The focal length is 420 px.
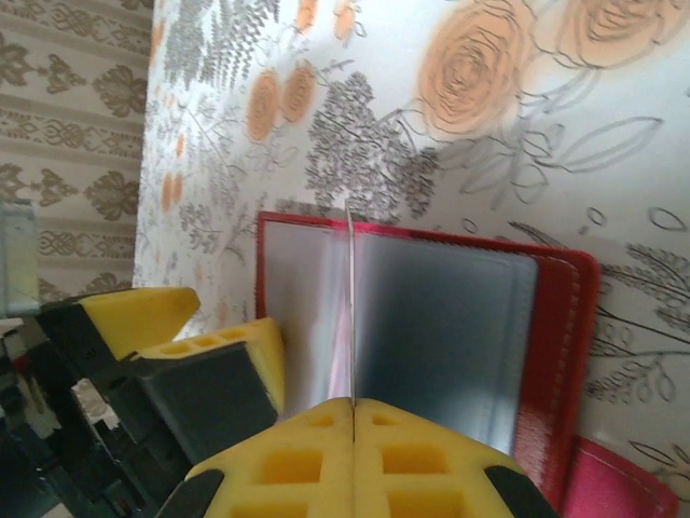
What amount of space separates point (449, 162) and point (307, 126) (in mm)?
92

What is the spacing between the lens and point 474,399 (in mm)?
111

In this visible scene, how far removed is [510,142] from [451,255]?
34 mm

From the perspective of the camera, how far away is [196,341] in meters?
0.16

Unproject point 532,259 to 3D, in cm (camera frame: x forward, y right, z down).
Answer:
(10.2, 4.5, 0.0)

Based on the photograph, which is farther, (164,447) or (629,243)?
(164,447)

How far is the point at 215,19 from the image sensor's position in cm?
31.6

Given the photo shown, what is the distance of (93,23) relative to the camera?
1.760ft

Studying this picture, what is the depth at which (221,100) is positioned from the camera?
11.68 inches

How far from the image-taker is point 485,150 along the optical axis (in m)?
0.12

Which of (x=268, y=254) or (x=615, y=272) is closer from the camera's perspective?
(x=615, y=272)

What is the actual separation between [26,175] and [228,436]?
540 millimetres

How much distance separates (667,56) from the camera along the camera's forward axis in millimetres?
84

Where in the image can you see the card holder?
[565,357]

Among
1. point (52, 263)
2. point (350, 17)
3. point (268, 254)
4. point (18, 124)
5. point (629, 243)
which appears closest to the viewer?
point (629, 243)

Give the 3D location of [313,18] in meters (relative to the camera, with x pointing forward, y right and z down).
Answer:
(0.199, -0.017, -0.114)

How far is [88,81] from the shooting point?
21.35 inches

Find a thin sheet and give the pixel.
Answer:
(350, 303)

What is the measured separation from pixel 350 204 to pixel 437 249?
53 millimetres
